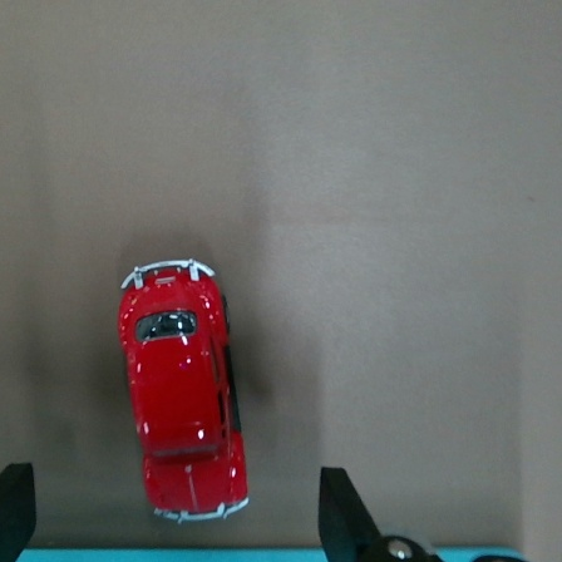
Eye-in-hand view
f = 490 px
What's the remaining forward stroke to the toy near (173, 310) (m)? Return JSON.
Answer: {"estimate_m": 0.033}
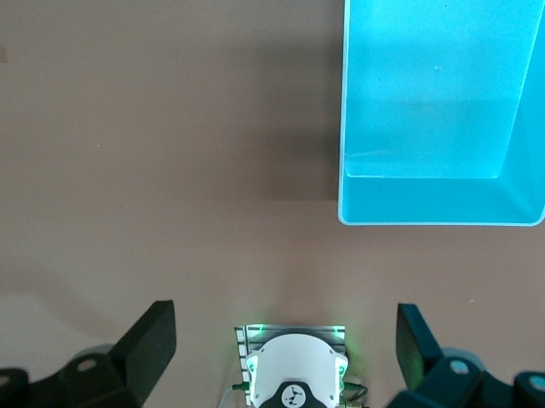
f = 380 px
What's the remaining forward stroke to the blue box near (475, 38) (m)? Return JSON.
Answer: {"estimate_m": 0.301}
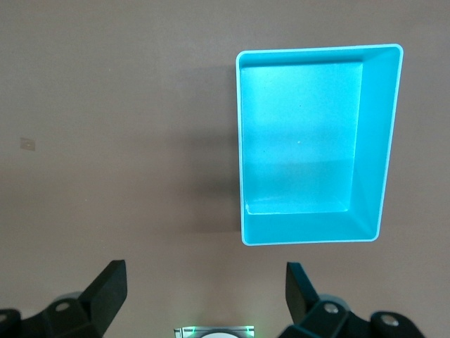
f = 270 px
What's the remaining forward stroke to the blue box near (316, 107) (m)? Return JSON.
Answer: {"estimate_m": 0.366}
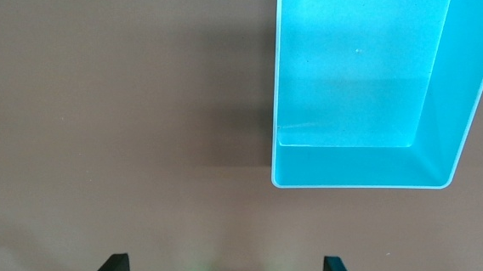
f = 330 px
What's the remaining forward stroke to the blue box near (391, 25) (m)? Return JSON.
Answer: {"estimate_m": 0.301}
